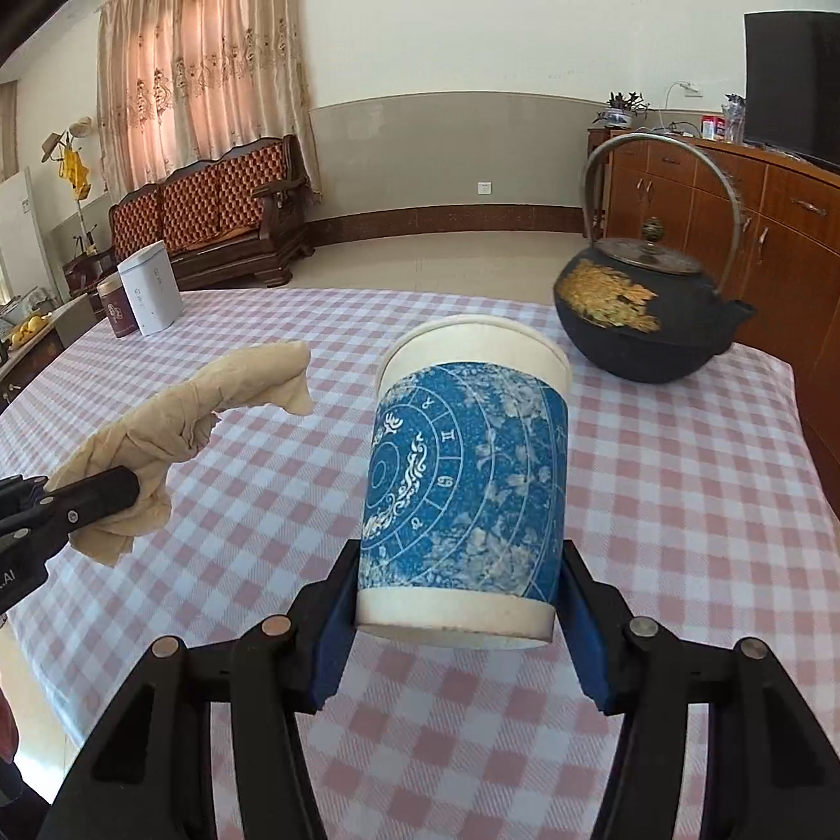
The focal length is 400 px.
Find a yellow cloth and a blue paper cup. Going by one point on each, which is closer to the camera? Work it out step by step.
Yellow cloth: pixel (167, 430), depth ≈ 12.8 cm
Blue paper cup: pixel (469, 453), depth ≈ 8.7 cm
Comparison: 8.7 < 12.8
Closer to the camera: blue paper cup
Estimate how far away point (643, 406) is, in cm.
26.7
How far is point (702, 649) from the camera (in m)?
0.06
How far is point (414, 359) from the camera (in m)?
0.10
